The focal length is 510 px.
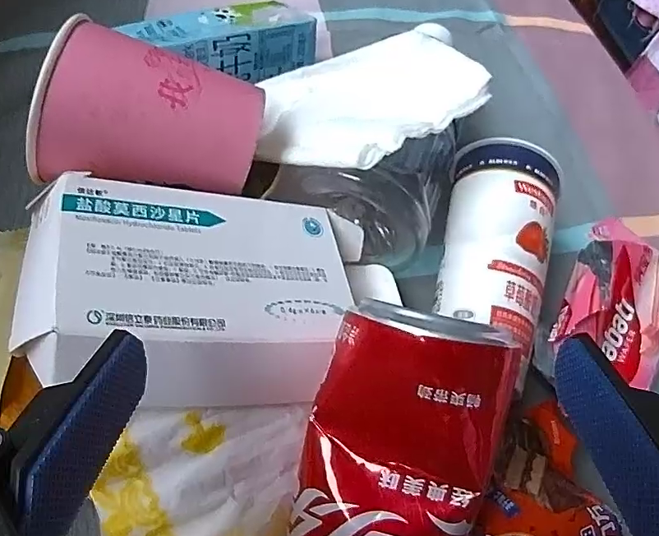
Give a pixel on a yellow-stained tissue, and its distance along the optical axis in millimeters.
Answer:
(195,496), 150 millimeters

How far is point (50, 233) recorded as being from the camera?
0.145m

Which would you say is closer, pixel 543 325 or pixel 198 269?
pixel 198 269

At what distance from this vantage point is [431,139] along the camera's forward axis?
8.27 inches

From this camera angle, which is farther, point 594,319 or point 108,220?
point 594,319

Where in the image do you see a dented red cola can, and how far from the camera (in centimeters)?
[401, 455], 13.6 centimeters

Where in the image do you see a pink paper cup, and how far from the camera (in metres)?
(145, 109), 0.166 metres

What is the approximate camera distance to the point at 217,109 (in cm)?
17.7

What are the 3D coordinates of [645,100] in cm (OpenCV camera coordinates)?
(50.8, -25.3, 66.2)

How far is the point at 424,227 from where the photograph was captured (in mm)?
205

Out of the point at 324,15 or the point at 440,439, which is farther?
the point at 324,15

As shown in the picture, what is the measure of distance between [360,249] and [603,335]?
113 millimetres

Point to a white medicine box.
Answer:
[186,274]

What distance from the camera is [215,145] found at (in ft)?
0.584

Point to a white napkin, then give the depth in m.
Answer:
(384, 101), 0.196 m

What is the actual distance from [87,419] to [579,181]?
0.952 feet

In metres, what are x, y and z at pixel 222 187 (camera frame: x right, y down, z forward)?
(-0.041, -0.030, 0.187)

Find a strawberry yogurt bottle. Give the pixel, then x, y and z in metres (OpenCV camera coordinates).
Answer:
(500, 241), at (0.069, -0.010, 0.197)

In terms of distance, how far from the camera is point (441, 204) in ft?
0.849

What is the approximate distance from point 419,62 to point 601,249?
0.117 m

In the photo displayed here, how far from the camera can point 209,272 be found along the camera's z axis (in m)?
0.161

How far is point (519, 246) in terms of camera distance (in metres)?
0.196
